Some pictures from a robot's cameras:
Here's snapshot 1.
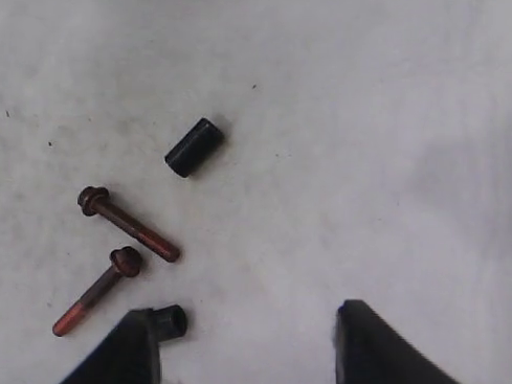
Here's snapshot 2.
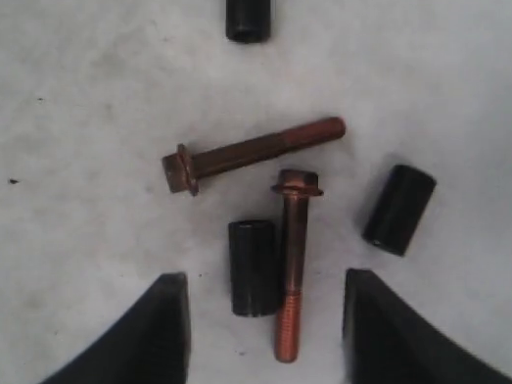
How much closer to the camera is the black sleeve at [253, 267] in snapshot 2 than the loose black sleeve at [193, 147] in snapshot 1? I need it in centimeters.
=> 9.7 centimeters
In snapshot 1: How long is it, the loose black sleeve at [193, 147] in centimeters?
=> roughly 3.5 centimeters
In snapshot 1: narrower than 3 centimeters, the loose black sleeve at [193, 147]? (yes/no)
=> yes
